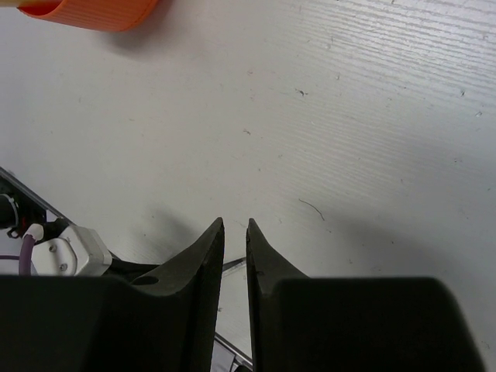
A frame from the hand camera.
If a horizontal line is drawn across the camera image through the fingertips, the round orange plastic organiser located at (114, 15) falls above it.
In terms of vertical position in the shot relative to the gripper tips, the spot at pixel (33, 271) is further down.
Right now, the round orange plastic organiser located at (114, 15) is 9.2 in from the gripper tips.
